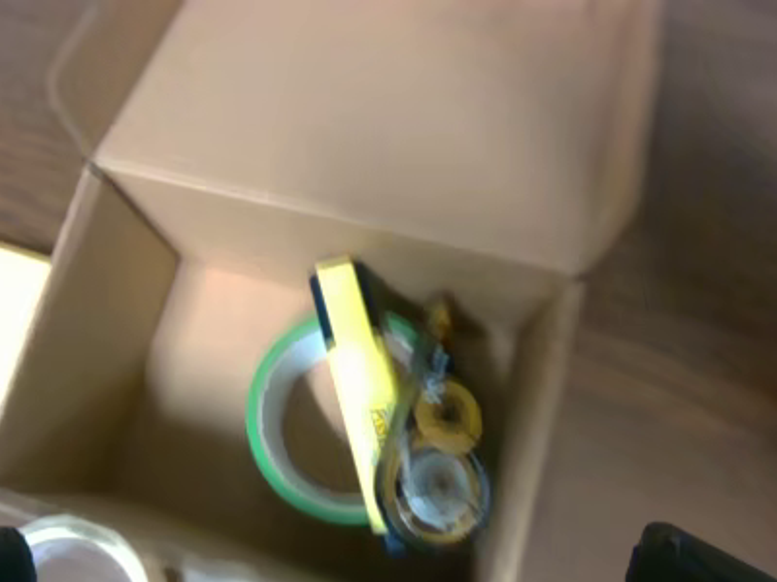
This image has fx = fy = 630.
Sliding the green tape roll over to the box @ (405, 134) would move it in the image in this vertical direction: up.
The sideways direction that takes the gripper toward the box @ (405, 134) is right.
In image coordinates, the gripper lies on the following side of the green tape roll: right.
